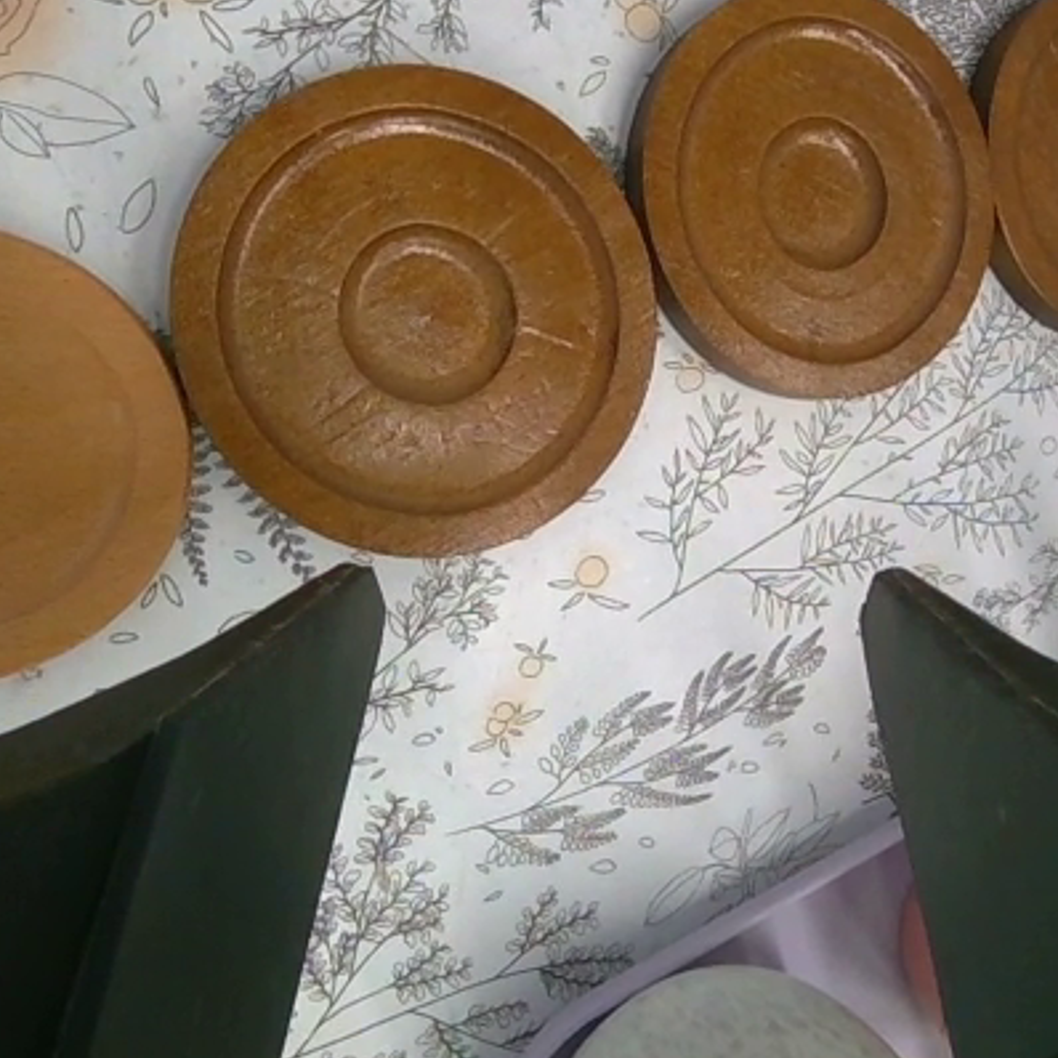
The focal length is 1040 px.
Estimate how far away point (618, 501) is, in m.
0.26
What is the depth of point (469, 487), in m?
0.24
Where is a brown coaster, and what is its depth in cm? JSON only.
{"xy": [416, 296], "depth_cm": 23.3}
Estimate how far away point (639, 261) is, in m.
0.25
